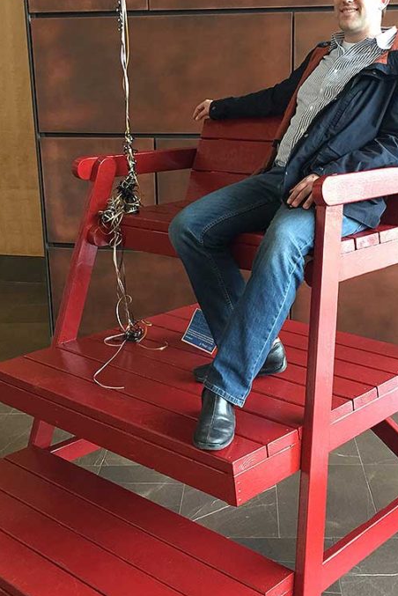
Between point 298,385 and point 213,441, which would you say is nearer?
point 213,441

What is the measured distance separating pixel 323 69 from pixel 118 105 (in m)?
1.24

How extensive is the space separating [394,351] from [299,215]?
2.06 ft

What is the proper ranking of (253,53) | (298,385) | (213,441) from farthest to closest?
1. (253,53)
2. (298,385)
3. (213,441)

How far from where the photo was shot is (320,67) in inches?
89.1

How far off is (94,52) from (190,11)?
0.44 metres

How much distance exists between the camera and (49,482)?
6.72ft

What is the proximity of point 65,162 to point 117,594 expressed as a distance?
7.14 ft

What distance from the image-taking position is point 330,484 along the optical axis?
100 inches

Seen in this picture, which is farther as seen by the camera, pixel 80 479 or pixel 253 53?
pixel 253 53

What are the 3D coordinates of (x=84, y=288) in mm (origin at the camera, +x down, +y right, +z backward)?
(-30, -353, -2331)

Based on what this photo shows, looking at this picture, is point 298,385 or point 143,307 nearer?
point 298,385

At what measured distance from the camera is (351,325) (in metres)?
3.27

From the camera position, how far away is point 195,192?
2.58 meters

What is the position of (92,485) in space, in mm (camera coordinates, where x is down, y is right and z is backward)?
(501, -286, -2033)

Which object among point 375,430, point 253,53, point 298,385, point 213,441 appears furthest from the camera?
point 253,53

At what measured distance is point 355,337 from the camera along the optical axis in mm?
2342

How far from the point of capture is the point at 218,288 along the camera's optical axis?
2.13 metres

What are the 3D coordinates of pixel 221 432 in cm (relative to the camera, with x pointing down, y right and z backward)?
(29, 5, -164)

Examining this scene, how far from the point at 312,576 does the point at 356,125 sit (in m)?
1.14

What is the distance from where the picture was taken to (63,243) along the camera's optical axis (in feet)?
11.3

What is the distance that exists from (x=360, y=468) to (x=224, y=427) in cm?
117

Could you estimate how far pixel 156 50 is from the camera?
314cm
